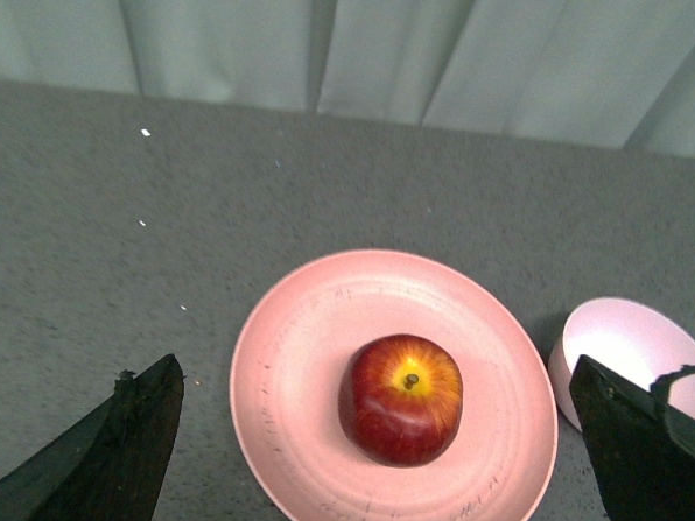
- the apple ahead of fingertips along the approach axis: 12.6 cm
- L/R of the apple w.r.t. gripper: Right
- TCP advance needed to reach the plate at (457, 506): 10.9 cm
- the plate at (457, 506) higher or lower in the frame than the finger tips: Lower
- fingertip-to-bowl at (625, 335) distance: 37.4 cm
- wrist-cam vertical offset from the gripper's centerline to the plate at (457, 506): 20.7 cm down
